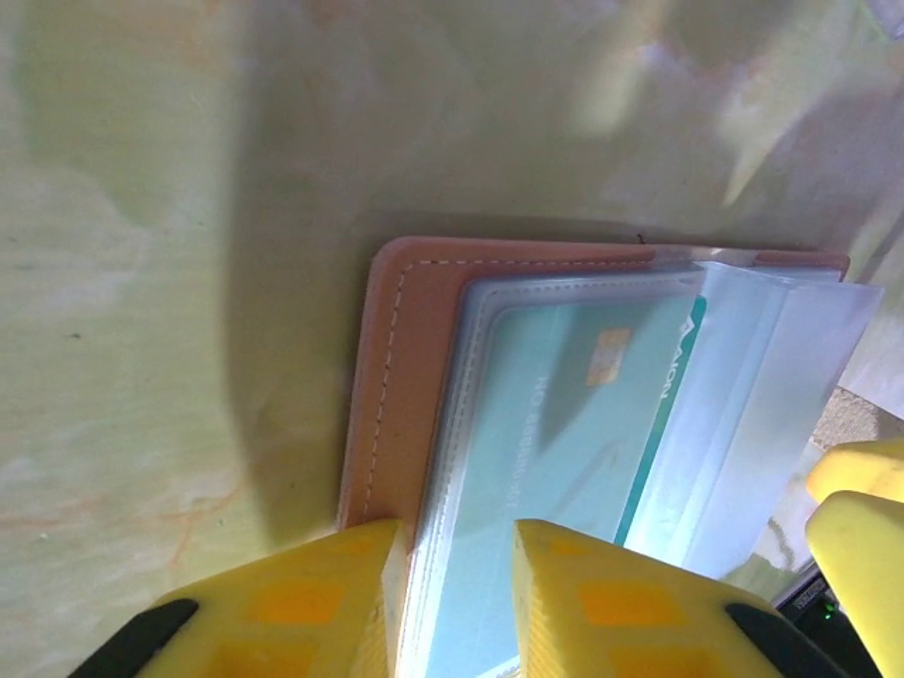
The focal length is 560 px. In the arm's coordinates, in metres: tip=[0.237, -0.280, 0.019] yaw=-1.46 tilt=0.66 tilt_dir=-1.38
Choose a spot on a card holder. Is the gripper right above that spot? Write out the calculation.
Card holder: pixel (390, 382)
Going straight down, the gripper lands at: (458, 512)
Offset right in the picture ≈ -0.011 m
Offset up in the picture ≈ 0.028 m
Picture right, in the arm's axes = (cos(yaw), sin(yaw)) = (cos(-1.46), sin(-1.46)) = (0.111, -0.994)
Picture up, in the arm's axes = (-sin(yaw), cos(yaw)) = (0.994, 0.111)
Move = offset right * picture right + offset up * picture up = -0.011 * (0.111, -0.994) + 0.028 * (0.994, 0.111) = (0.027, 0.014) m
New position = tip + move = (0.237, -0.280) + (0.027, 0.014) = (0.264, -0.266) m
Length of the move = sqrt(0.027^2 + 0.014^2) = 0.030 m
Lined up (within 0.02 m)? 0.030 >= 0.02, so no
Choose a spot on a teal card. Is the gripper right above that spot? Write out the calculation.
Teal card: pixel (565, 424)
Going straight down, the gripper lands at: (458, 512)
Offset right in the picture ≈ 0.021 m
Offset up in the picture ≈ 0.011 m
Picture right, in the arm's axes = (cos(yaw), sin(yaw)) = (cos(-1.46), sin(-1.46)) = (0.111, -0.994)
Picture up, in the arm's axes = (-sin(yaw), cos(yaw)) = (0.994, 0.111)
Move = offset right * picture right + offset up * picture up = 0.021 * (0.111, -0.994) + 0.011 * (0.994, 0.111) = (0.013, -0.020) m
New position = tip + move = (0.237, -0.280) + (0.013, -0.020) = (0.250, -0.300) m
Length of the move = sqrt(0.013^2 + (-0.020)^2) = 0.024 m
Lined up (within 0.02 m)? 0.024 >= 0.02, so no
